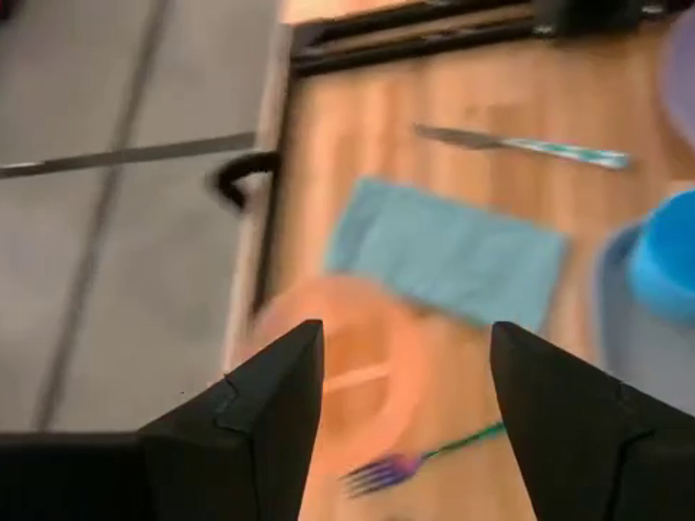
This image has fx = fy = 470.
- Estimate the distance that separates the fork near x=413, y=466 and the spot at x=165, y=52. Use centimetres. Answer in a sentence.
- The fork near x=413, y=466 and the spot at x=165, y=52 sit about 229.7 cm from each other.
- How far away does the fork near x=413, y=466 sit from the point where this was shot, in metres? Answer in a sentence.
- The depth of the fork near x=413, y=466 is 0.420 m.
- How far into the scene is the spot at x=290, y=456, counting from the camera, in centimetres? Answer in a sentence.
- From where the picture was taken, the spot at x=290, y=456 is about 7.7 cm away.
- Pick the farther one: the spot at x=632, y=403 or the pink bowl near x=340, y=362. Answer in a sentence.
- Of the two, the spot at x=632, y=403 and the pink bowl near x=340, y=362, the farther is the pink bowl near x=340, y=362.
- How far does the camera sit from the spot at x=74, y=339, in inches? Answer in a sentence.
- The spot at x=74, y=339 appears at a camera distance of 70.4 in.
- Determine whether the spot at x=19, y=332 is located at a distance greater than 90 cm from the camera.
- Yep.
